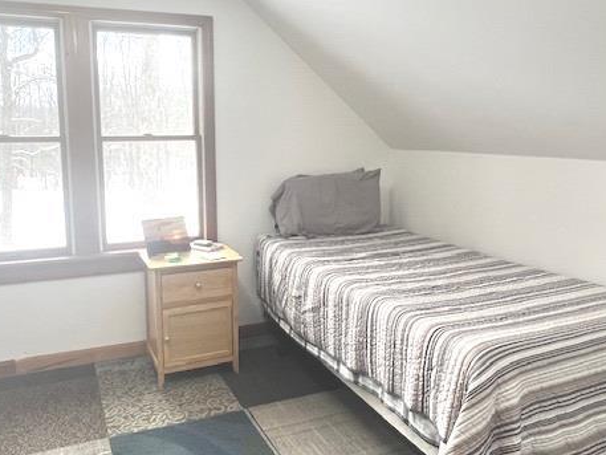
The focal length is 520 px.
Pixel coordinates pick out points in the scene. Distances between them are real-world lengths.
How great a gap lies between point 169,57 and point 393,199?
182 centimetres

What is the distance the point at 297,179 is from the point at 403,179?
0.83 meters

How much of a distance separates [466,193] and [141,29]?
213cm

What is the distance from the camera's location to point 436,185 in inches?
132

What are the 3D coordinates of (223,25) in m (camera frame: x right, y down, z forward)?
(-0.48, -1.22, 3.06)

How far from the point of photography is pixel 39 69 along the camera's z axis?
8.91ft

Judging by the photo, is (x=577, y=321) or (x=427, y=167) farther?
(x=427, y=167)

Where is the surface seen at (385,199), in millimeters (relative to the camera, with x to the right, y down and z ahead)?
(583, -204, 3795)

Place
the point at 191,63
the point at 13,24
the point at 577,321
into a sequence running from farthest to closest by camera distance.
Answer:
the point at 191,63 > the point at 13,24 > the point at 577,321

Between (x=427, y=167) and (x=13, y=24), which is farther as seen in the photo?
(x=427, y=167)

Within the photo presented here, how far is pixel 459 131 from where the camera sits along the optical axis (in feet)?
9.62

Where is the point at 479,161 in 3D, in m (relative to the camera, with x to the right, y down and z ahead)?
(0.99, -0.38, 3.03)

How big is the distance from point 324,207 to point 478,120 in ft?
3.39

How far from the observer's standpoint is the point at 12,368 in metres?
2.82

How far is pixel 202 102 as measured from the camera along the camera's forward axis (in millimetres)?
3086

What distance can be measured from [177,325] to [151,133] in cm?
116

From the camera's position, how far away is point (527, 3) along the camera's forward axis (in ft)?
5.94

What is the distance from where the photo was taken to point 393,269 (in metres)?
2.57

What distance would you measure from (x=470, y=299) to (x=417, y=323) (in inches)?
14.5

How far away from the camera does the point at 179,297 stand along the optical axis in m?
2.73

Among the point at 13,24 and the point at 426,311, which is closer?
the point at 426,311

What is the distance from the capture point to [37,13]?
260 cm

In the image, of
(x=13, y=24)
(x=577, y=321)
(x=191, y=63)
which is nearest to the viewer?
(x=577, y=321)
